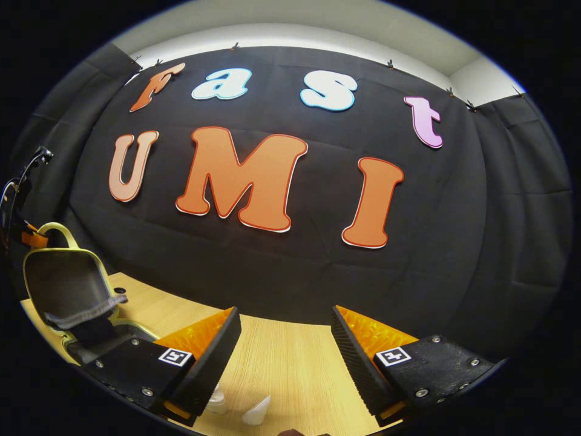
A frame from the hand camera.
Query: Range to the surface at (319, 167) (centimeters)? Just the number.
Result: 52.6
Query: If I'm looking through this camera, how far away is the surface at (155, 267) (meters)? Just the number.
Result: 0.552
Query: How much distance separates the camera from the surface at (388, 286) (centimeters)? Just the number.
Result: 56.6
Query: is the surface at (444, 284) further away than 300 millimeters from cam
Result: Yes
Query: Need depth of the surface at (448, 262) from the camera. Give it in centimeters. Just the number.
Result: 55.0
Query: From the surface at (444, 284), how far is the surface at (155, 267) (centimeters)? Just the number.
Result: 111.9
